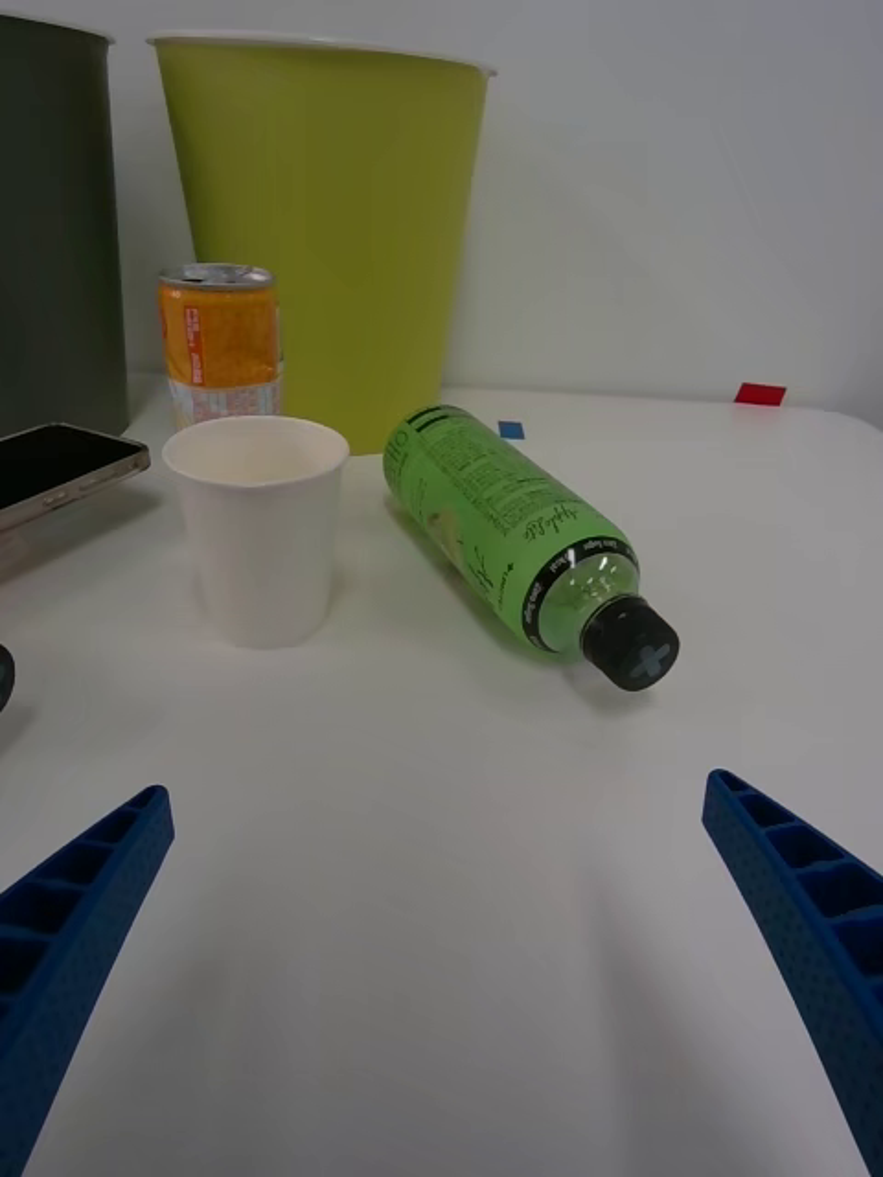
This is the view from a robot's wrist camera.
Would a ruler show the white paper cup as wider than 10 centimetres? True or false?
False.
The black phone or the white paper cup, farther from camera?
The black phone.
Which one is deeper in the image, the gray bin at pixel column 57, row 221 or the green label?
The gray bin.
